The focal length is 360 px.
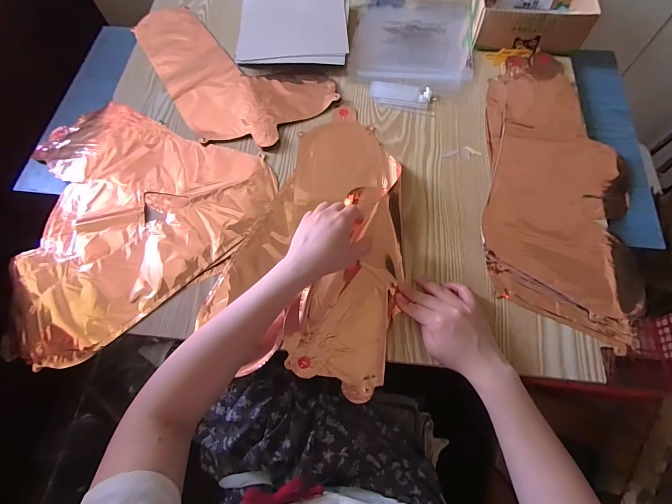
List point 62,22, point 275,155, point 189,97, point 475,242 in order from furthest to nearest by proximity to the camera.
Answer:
point 62,22 > point 189,97 > point 275,155 > point 475,242

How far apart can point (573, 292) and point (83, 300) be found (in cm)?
65.7

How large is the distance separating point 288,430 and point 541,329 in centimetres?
35.1

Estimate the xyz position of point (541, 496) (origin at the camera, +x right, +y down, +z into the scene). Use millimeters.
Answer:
(209, 249, 361)

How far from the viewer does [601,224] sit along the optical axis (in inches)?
20.15

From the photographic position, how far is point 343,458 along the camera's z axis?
47.1 centimetres

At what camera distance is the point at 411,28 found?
67.8cm

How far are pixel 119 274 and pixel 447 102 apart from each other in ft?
1.913

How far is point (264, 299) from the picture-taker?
1.232ft

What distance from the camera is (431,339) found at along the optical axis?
1.378ft

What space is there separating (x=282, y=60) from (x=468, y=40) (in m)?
0.346

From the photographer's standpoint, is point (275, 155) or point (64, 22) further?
point (64, 22)

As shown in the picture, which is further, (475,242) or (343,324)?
(475,242)

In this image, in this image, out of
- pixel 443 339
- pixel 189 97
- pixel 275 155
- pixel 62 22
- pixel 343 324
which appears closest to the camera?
pixel 443 339

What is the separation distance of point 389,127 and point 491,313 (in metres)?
0.334

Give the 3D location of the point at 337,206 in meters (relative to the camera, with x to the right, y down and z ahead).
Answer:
(0.002, -0.055, 0.436)

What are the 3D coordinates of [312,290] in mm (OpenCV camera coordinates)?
(-30, 51, 464)

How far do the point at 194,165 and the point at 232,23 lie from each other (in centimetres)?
35.4

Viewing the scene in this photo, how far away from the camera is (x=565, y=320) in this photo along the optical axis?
1.493 feet

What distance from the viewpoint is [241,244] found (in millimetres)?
511

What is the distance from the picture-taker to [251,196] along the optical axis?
0.544m

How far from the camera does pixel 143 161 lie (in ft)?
1.945

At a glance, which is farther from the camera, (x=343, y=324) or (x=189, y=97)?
(x=189, y=97)
